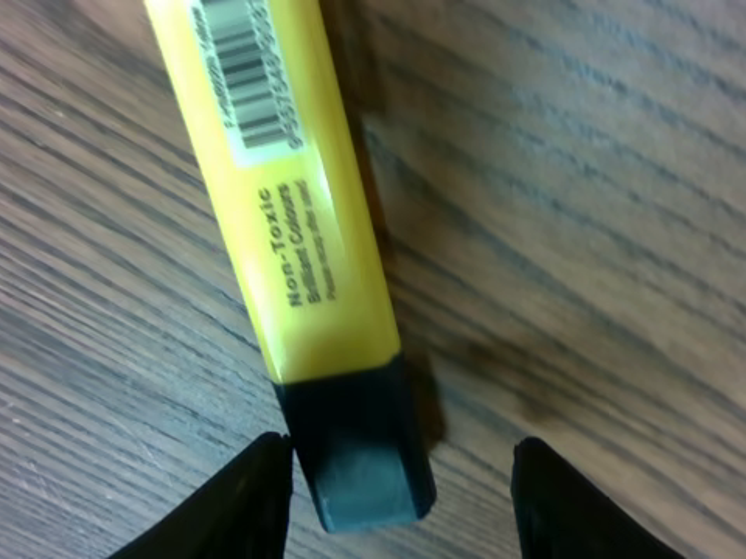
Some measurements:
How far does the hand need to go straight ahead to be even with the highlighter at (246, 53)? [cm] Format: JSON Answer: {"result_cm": 0.6}
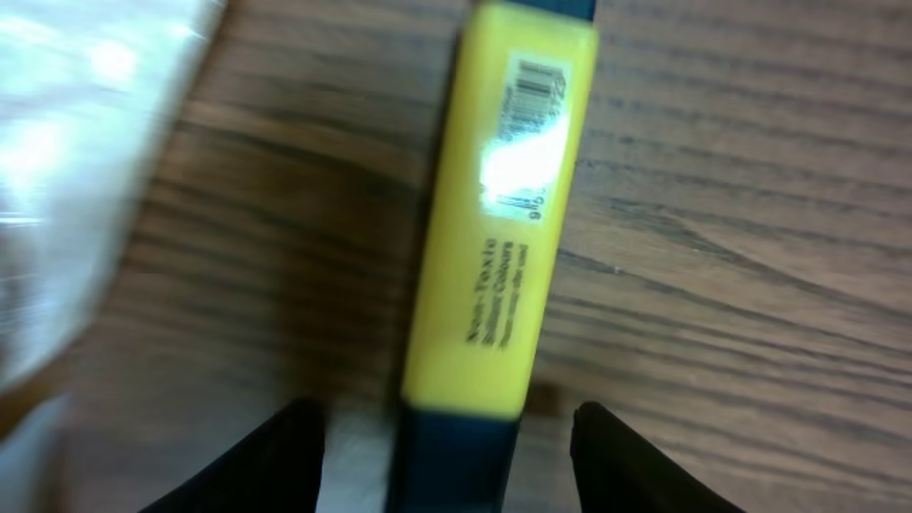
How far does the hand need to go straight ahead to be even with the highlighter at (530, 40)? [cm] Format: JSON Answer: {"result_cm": 1.5}
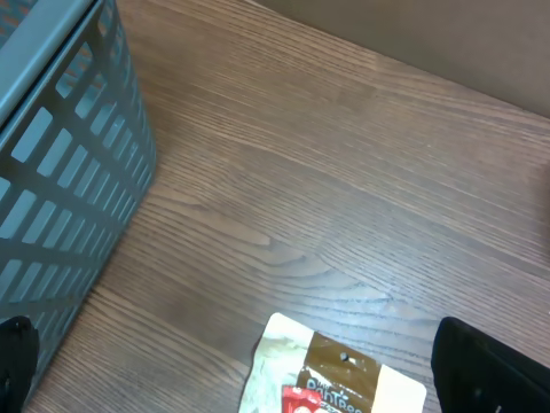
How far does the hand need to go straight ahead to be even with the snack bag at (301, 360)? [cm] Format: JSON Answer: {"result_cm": 18.0}
